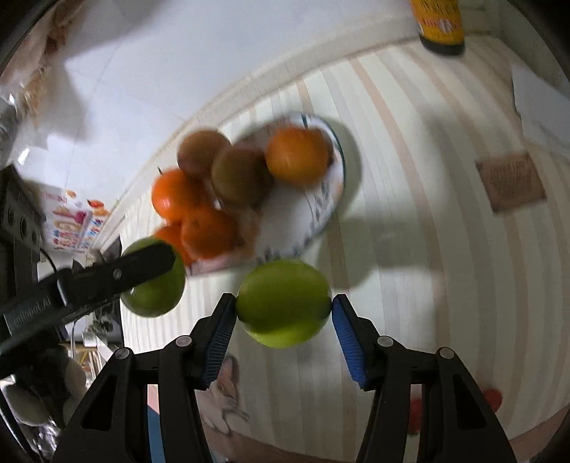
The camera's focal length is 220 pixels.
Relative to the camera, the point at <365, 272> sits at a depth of 7.1 in.
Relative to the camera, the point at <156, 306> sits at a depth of 4.6 in.
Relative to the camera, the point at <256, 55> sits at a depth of 8.7 in.
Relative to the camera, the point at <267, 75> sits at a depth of 9.8 in.
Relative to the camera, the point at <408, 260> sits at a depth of 6.3 in.
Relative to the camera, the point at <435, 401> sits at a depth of 1.8 in.
